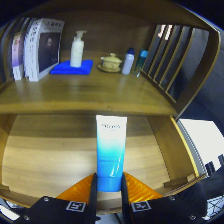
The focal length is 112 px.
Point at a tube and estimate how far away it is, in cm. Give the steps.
Pixel: (110, 150)
Opposite edges: (96, 153), (124, 153)
Apparent span = 124 - 96 = 28 px
True span ≈ 3.2 cm
Depth = focal length × true span / apparent span = 112 × 3.2 / 28 = 12.8 cm
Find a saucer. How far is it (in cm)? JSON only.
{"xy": [109, 70], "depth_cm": 36.1}
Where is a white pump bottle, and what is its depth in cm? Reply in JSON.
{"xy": [77, 49], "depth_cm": 28.4}
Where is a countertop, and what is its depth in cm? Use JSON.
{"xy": [82, 96], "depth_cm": 25.1}
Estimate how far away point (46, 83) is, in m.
0.266
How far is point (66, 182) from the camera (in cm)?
22.0
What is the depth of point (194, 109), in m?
0.816
